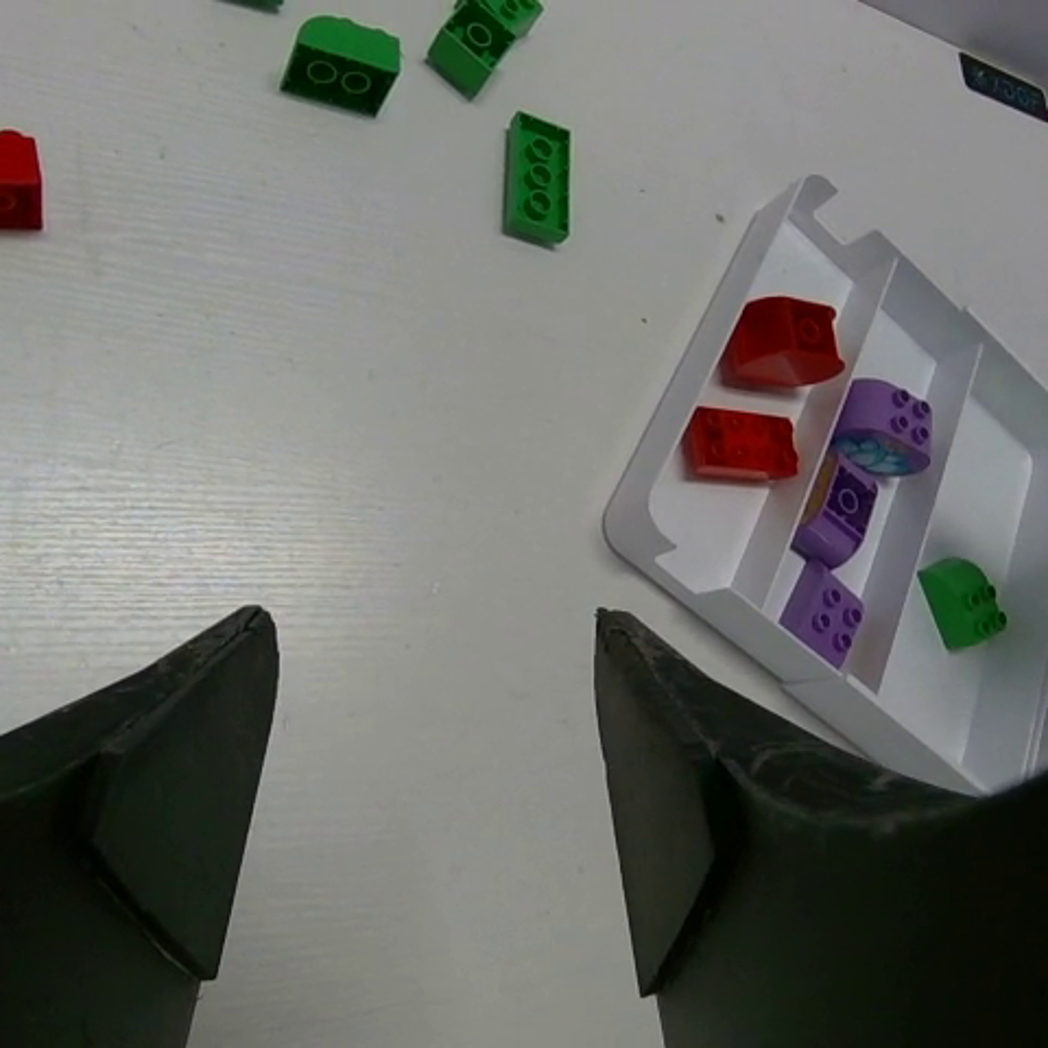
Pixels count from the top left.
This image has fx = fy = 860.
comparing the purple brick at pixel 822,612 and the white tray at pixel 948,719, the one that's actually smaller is the purple brick.
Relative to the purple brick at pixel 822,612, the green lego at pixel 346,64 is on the left in the image.
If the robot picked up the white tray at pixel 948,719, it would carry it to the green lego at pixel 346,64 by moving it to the left in the frame.
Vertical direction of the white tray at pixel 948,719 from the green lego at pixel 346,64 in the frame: down
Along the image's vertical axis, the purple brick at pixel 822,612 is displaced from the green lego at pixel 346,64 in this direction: down.
